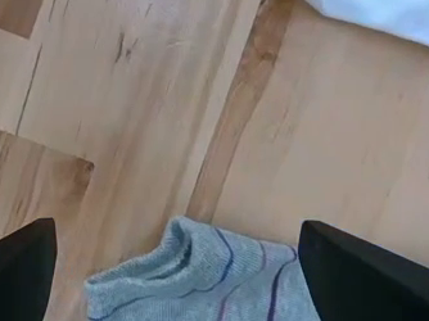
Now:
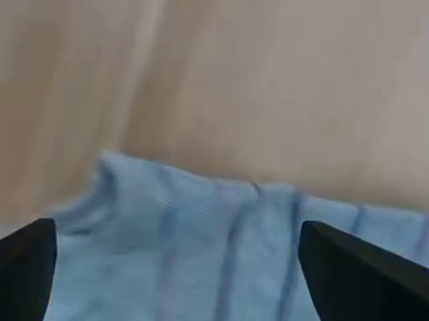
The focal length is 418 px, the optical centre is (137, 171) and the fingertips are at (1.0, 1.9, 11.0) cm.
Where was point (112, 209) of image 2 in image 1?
[180, 260]
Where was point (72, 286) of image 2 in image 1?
out of view
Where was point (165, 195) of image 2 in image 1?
[221, 251]
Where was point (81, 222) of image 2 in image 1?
[156, 270]
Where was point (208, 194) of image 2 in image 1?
[256, 251]
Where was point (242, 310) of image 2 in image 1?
out of view
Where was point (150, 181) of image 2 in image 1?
[211, 239]
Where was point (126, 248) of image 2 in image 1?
[191, 293]
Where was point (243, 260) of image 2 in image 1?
[285, 308]
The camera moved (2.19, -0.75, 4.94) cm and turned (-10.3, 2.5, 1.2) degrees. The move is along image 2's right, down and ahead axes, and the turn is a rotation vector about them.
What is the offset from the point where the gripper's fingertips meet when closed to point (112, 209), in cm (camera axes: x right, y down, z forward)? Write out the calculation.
Same point in image 1: (180, 260)
Lens distortion: small
With the camera's turn undone = (180, 260) rotated by (10.3, -2.5, -1.2) degrees = (162, 183)
Parallax in x = 162 - 112 = 50 px
Pixels from centre = 162 - 137 = 25 px
Depth = (focal length · move right - pixels from centre · move ahead) / parallax = (418 · 2.19 - 25 · 4.94) / 50 = (915.42 - 123.5) / 50 = 791.92 / 50 = 15.8 cm
Right of the camera = (x - centre x) · depth / focal length = (112 - 137) · 15.8 / 418 = -0.9 cm
Down from the camera = (y - centre y) · depth / focal length = (209 - 171) · 15.8 / 418 = 1.4 cm
Offset = (right, down, depth) - fingertips = (-0.9, 1.4, 15.8) - (1.0, 1.9, 11.0) = (-1.9, -0.5, 4.8) cm
Between the fingers? no
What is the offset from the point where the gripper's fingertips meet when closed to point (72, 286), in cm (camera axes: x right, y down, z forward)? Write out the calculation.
Same point in image 1: out of view, so can't triangulate
Estimated depth ≈ 15.7 cm
Right of the camera = (x - centre x) · depth / focal length = (72 - 137) · 15.7 / 418 = -2.4 cm
Down from the camera = (y - centre y) · depth / focal length = (286 - 171) · 15.7 / 418 = 4.3 cm
Offset = (right, down, depth) - fingertips = (-2.4, 4.3, 15.7) - (1.0, 1.9, 11.0) = (-3.4, 2.4, 4.7) cm
Between the fingers? no
